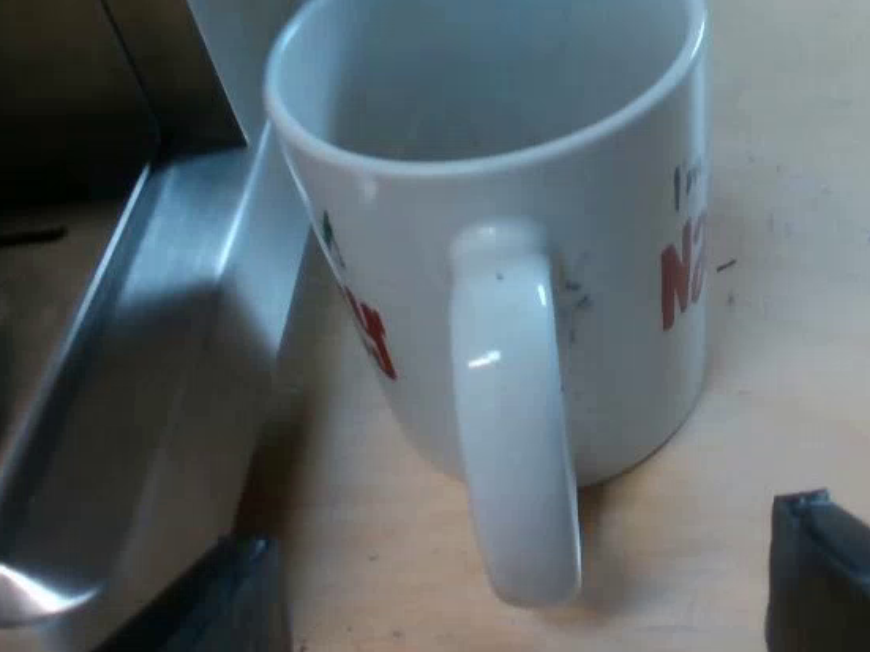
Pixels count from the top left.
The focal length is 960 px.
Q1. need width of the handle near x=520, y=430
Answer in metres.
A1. Approximately 0.017 metres

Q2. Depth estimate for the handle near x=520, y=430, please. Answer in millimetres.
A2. Approximately 148 millimetres

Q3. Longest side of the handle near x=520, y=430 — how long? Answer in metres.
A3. Approximately 0.066 metres

